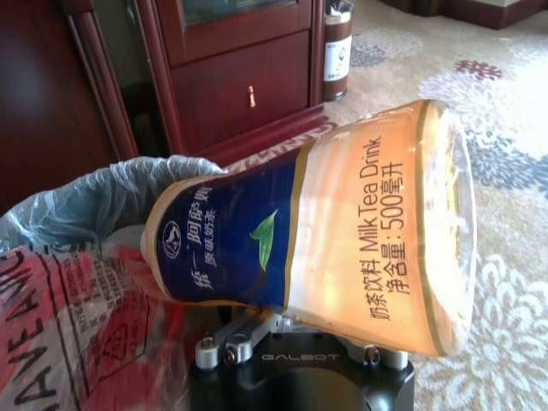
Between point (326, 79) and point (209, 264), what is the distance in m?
1.14

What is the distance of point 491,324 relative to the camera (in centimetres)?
58.9

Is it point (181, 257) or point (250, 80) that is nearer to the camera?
point (181, 257)

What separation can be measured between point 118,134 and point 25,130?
167mm

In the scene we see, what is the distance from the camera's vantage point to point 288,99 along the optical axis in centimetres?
101.5

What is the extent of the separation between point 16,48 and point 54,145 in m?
0.15

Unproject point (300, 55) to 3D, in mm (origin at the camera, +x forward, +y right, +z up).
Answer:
(960, 82, 404)

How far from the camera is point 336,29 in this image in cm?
109.1

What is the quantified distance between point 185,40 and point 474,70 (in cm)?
137.3

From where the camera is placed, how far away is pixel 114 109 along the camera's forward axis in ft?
2.04

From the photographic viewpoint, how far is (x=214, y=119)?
2.977 feet

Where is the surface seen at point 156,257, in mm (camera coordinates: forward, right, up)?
(165, -72, -20)

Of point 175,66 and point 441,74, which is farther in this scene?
point 441,74

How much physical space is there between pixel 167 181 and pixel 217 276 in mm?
119

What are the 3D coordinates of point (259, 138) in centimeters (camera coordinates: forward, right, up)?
(100.3, -6.6, 19.7)

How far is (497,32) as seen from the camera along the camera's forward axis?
167.1 cm

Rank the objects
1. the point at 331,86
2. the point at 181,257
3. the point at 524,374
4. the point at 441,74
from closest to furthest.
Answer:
the point at 181,257 < the point at 524,374 < the point at 331,86 < the point at 441,74

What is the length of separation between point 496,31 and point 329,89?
126.8cm

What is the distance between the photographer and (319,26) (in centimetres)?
94.1

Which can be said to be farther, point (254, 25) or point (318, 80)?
point (318, 80)

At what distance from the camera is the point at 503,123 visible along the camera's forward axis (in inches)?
41.64

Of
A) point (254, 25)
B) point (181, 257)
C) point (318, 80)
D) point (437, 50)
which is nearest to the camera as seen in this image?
point (181, 257)

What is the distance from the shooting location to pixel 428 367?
541mm
